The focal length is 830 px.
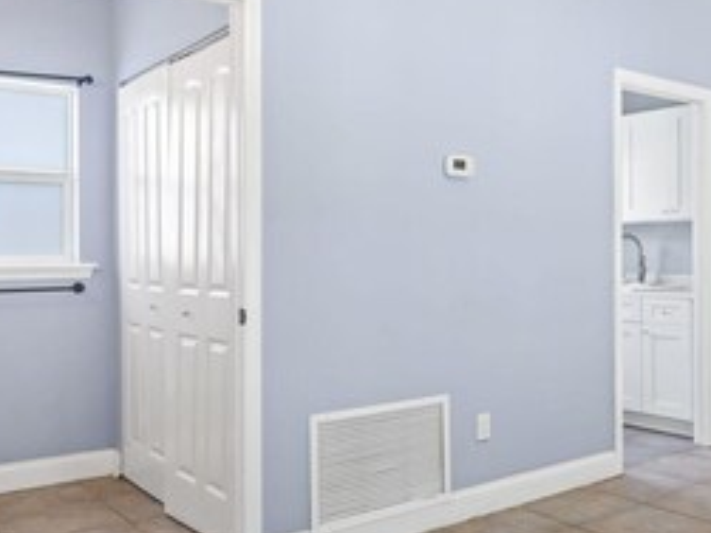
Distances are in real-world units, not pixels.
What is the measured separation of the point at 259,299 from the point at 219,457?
2.64ft

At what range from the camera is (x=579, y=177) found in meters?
4.00

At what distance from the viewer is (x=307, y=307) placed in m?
3.23

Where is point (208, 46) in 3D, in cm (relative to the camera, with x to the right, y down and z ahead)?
(-59, -93, 366)

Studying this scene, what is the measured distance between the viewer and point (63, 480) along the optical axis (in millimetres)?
4686

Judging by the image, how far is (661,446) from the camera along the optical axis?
15.4 ft

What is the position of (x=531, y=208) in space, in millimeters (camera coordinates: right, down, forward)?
(846, -277, 3827)

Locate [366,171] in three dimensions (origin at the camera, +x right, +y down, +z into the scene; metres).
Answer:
(0.07, -0.38, 3.35)

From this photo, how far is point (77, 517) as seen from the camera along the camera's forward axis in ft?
13.3

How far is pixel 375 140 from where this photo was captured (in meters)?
3.37

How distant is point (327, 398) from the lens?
10.8ft

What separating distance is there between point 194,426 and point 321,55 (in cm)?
168

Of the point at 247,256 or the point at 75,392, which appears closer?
the point at 247,256

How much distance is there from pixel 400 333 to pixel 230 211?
83 centimetres

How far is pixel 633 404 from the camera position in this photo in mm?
5191

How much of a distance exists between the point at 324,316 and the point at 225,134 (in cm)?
82

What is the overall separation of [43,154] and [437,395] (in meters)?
2.60

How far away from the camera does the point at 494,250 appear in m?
3.71

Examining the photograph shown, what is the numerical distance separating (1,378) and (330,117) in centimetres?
237

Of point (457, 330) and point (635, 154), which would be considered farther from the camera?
point (635, 154)
